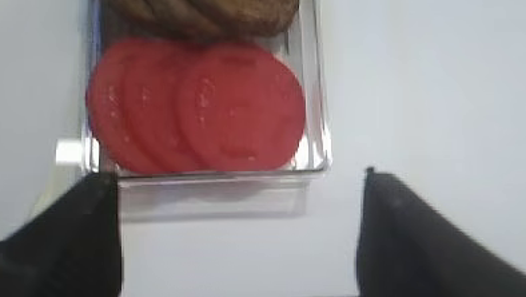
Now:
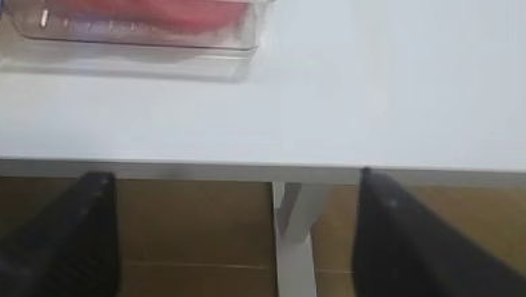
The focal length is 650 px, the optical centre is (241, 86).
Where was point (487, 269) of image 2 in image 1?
on the gripper
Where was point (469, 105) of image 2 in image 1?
[502, 219]
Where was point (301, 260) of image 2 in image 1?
hidden
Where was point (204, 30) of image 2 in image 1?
[265, 175]
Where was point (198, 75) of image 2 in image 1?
[263, 211]
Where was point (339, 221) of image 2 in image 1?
hidden
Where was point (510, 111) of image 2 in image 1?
out of view
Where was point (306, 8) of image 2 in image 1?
[354, 125]
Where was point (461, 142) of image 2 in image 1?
hidden
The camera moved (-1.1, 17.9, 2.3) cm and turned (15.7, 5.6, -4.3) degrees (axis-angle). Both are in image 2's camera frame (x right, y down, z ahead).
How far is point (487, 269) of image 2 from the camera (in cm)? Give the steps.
Match in image 1: it moves with the camera, so can't triangulate
Depth ≈ 8.3 cm
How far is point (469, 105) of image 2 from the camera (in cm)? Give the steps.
Match in image 1: (502, 219)
Lens distortion: small
Corrected for the turn = (502, 219) rotated by (-15.7, -5.6, 4.3) degrees = (435, 431)
Disparity in y = 431 - 105 = 326 px
Pixels from centre = 431 - 86 = 345 px
Depth = (focal length × move down - pixels from centre × move ahead) / disparity = (650 × 17.9 - 345 × 2.3) / 326 = (11635 - 793.5) / 326 = 10841.5 / 326 = 33.3 cm
